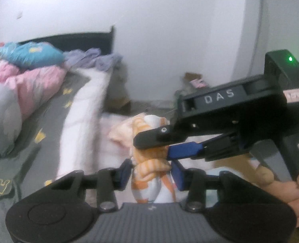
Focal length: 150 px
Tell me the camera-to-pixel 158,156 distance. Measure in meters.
About 0.143m.
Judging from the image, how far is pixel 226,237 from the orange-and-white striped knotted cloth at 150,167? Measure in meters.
About 0.102m.
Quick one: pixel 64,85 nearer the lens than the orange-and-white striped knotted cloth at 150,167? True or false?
False.
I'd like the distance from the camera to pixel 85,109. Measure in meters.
About 0.542m.
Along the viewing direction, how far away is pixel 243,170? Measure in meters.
About 0.312m.
